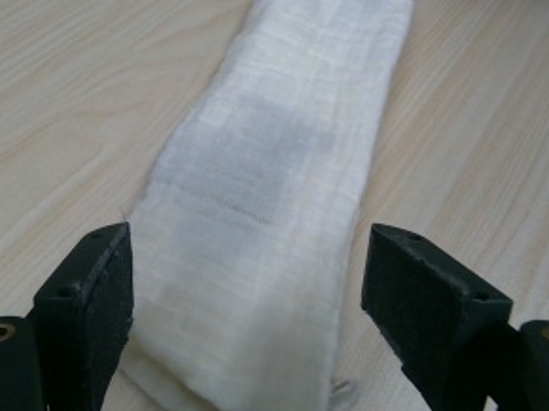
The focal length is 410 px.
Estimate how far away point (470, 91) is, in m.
0.19
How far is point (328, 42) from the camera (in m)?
0.21
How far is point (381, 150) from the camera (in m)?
0.18
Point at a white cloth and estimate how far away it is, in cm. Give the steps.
Location: (243, 216)
Endpoints: (150, 181), (352, 223)
Span in pixels = sqrt((352 - 150)**2 + (223 - 181)**2) = 206 px
Physical span ~ 8.1 cm
Distance = focal length * physical span / span in pixels = 410 * 8.1 / 206 = 16.1 cm
